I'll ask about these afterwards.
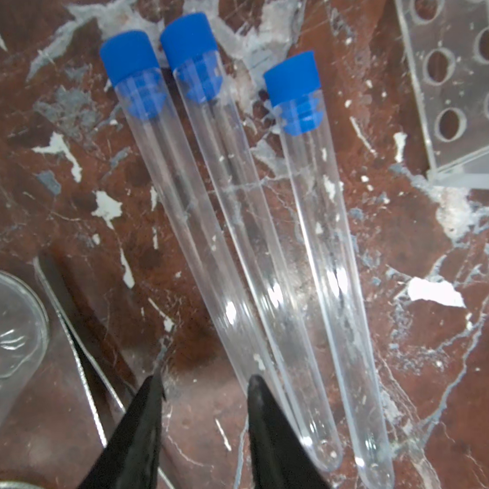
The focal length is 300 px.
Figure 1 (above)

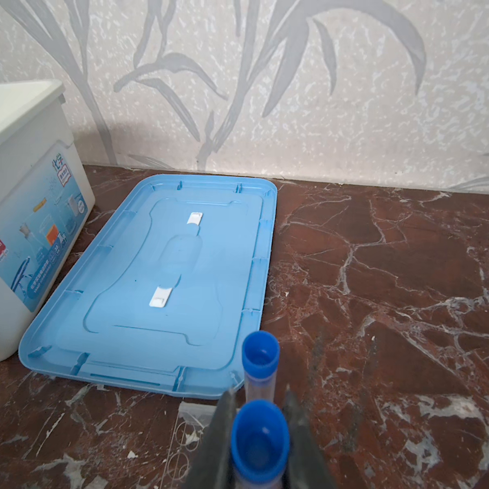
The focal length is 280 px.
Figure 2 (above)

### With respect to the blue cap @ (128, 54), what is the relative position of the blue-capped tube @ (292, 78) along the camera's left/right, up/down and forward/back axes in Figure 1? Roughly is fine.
Right 5 centimetres; down 1 centimetre; forward 0 centimetres.

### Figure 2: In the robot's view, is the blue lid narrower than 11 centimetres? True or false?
False.

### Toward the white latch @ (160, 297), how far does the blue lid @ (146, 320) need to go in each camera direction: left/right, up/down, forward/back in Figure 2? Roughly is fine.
Right 1 centimetre; up 2 centimetres; forward 2 centimetres.

